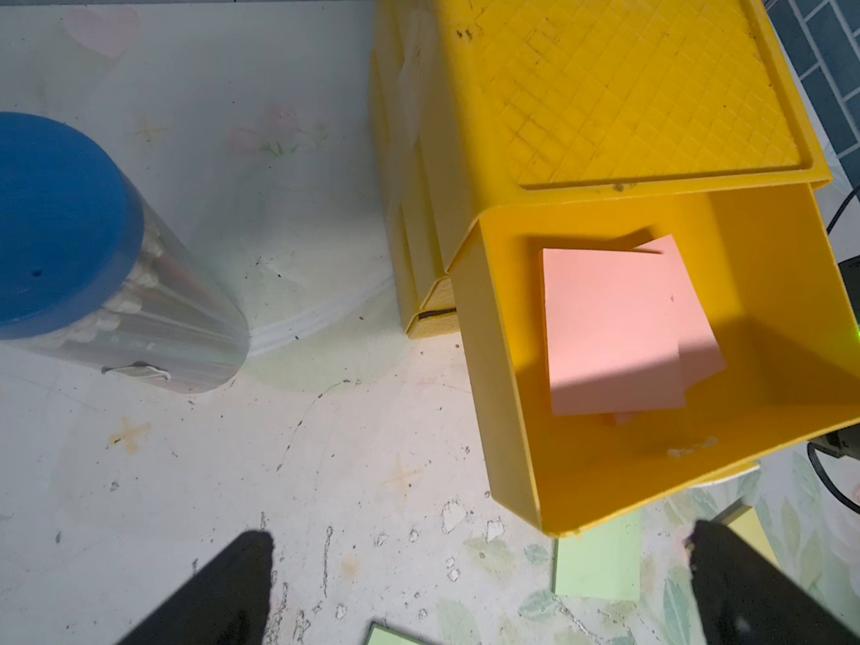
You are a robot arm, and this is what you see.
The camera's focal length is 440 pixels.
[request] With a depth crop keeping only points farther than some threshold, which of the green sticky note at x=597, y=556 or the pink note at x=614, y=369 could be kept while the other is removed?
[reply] the green sticky note
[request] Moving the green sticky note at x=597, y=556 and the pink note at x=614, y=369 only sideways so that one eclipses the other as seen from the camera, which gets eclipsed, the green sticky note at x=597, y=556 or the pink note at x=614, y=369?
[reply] the green sticky note
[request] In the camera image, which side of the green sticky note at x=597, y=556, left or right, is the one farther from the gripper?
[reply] right
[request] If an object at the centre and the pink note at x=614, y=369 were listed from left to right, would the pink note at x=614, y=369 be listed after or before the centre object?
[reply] after
